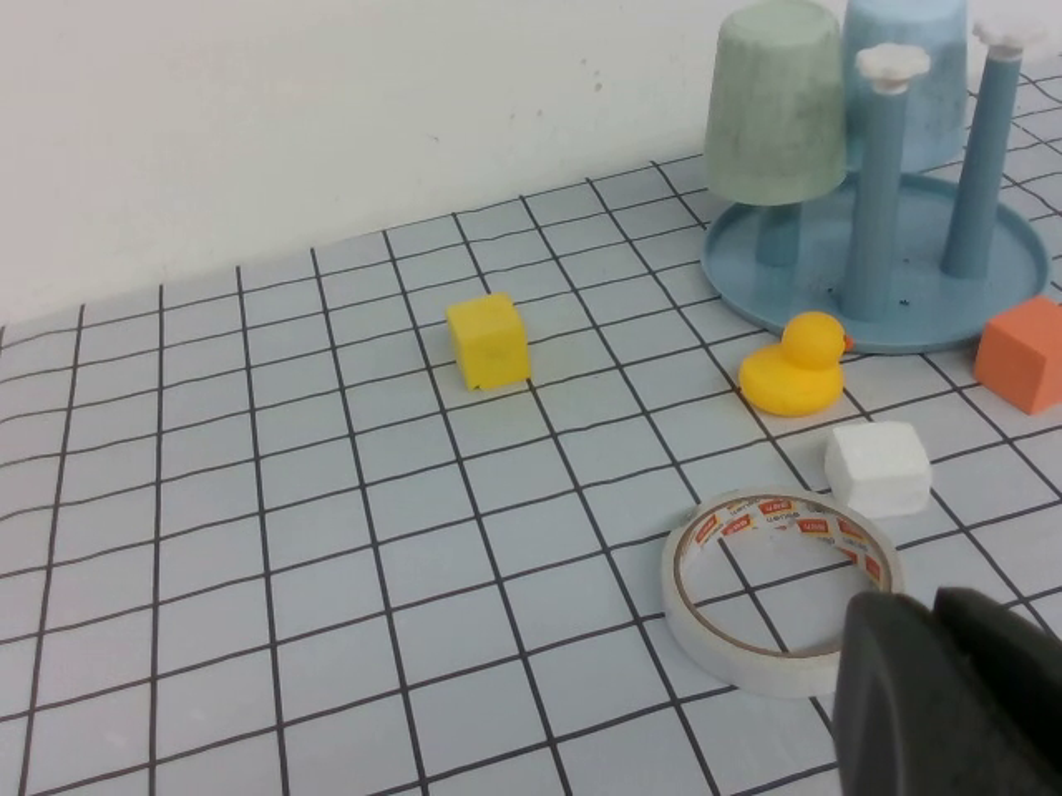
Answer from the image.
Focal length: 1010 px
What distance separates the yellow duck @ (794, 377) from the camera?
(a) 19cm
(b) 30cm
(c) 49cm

c

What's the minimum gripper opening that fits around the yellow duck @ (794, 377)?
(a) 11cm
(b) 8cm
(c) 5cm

c

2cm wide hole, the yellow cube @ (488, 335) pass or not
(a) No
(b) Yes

a

